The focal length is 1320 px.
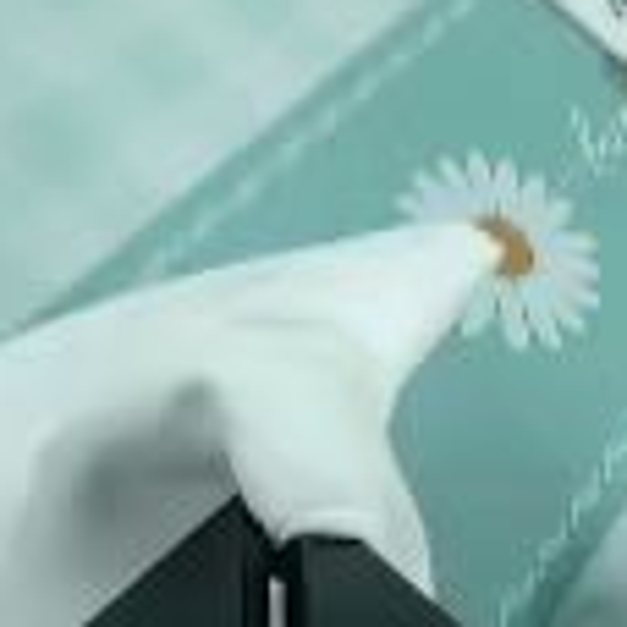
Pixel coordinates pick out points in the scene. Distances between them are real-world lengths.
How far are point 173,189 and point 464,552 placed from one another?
21.4 cm

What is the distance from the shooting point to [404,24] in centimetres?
72.6

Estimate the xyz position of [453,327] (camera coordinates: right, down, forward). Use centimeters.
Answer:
(6.8, 0.7, 64.6)

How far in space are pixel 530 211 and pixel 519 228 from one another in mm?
15

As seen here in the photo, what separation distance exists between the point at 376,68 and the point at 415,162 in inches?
2.29

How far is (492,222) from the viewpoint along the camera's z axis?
27.02 inches

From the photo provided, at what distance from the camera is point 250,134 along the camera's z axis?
2.133 ft

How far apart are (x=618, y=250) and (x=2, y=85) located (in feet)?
1.090

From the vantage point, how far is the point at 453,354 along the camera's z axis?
0.639 m

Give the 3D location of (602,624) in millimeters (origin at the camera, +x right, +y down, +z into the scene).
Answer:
(132, 142, 602)

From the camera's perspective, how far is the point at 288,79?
675 millimetres

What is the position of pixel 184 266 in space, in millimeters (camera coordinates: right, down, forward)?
(-59, -21, 600)

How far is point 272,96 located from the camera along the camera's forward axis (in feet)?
2.185

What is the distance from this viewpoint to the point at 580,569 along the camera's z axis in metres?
0.611

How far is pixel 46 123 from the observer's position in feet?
1.989

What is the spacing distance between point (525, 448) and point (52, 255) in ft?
0.783

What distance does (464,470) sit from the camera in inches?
24.05

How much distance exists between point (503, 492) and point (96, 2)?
30.7 cm
